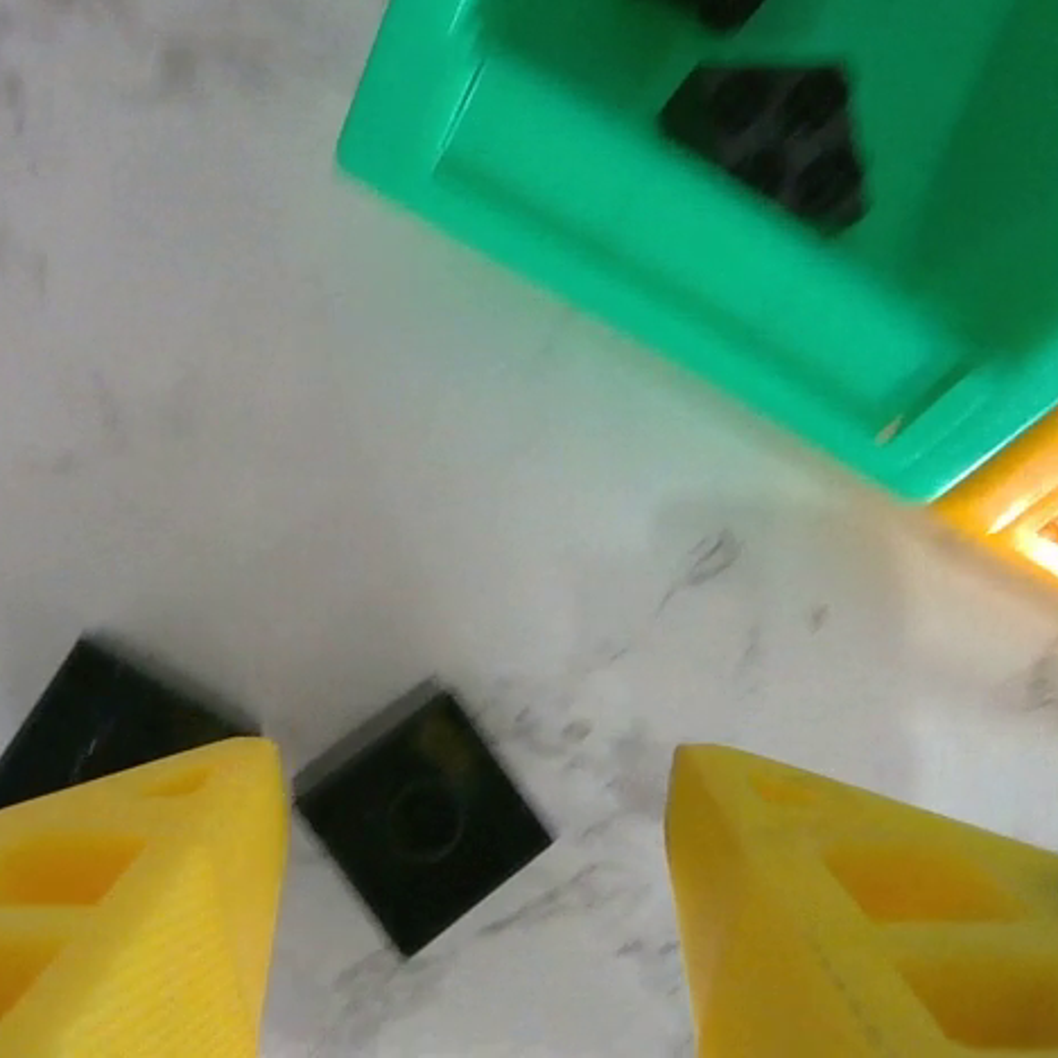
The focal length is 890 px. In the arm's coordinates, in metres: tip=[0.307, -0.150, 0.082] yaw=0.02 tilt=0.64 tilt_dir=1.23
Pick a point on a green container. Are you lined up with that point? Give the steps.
Green container: pixel (654, 220)
Going straight down, the gripper lands at: (403, 718)
Offset right in the picture: about 0.035 m
Offset up in the picture: about 0.078 m
Picture right, in the arm's axes = (cos(yaw), sin(yaw)) = (cos(0.02), sin(0.02)) = (1.000, 0.020)
Picture up, in the arm's axes = (-sin(yaw), cos(yaw)) = (-0.020, 1.000)
Move = offset right * picture right + offset up * picture up = 0.035 * (1.000, 0.020) + 0.078 * (-0.020, 1.000) = (0.033, 0.079) m
Target = tip + move = (0.307, -0.150) + (0.033, 0.079) = (0.340, -0.071) m
Length of the move = sqrt(0.033^2 + 0.079^2) = 0.086 m
Lined up (within 0.02 m)? 0.086 >= 0.02, so no
